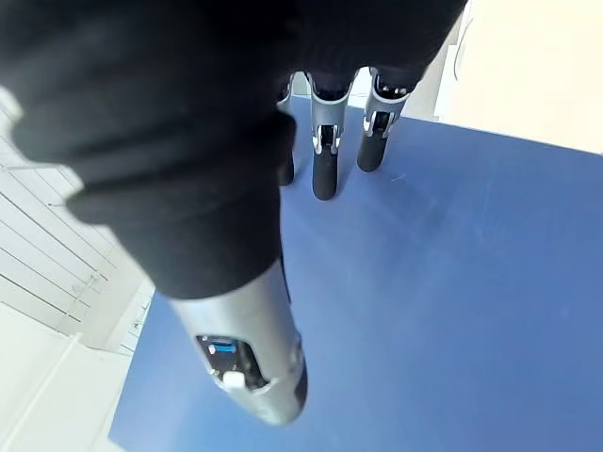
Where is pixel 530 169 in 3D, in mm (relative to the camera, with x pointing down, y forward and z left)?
(-42, 174, -146)

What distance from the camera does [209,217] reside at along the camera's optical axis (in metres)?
0.047

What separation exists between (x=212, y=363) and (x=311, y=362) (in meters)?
0.140

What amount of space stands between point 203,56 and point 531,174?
0.682 feet

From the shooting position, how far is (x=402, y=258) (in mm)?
190

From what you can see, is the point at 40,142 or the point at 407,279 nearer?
the point at 40,142

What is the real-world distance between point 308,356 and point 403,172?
0.457 feet

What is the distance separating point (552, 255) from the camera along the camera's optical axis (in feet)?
0.548

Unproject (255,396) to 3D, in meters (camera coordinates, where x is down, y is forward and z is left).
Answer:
(0.038, 0.068, 0.009)

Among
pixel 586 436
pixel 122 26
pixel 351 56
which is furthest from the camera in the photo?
pixel 586 436

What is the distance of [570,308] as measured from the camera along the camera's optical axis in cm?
16.2

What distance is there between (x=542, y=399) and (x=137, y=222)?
20.6 centimetres

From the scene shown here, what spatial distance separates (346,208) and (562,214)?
0.419ft

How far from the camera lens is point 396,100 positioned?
0.138 metres

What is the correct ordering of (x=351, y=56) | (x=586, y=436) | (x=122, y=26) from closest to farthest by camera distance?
(x=122, y=26), (x=351, y=56), (x=586, y=436)

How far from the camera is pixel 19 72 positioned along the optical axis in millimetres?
37

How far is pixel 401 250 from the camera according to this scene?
19.0cm

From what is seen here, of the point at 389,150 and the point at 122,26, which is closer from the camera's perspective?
the point at 122,26

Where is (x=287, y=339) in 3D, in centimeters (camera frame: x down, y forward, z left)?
(2.4, 6.7, 0.2)

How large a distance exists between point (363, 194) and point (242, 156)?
163 mm

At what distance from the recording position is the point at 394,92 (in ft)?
0.430

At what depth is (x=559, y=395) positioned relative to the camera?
146 millimetres

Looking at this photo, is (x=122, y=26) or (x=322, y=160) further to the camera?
(x=322, y=160)
